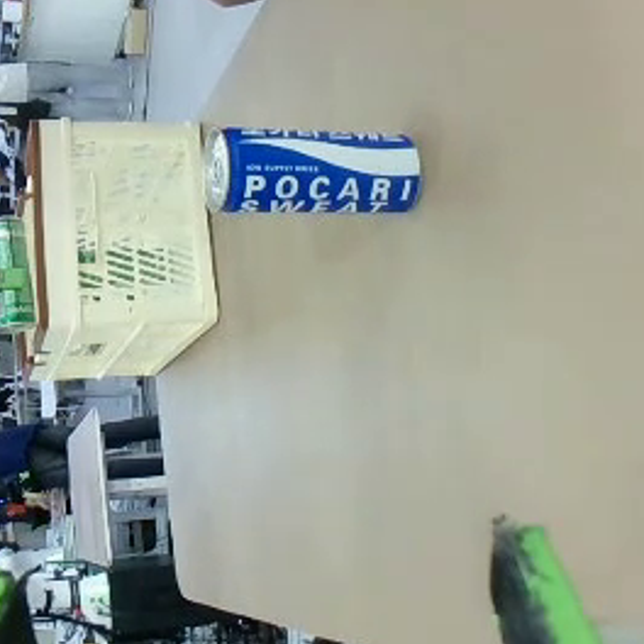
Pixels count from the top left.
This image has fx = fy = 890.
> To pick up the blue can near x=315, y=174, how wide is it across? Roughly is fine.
5 centimetres
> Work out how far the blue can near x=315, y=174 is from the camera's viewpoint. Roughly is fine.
51 centimetres
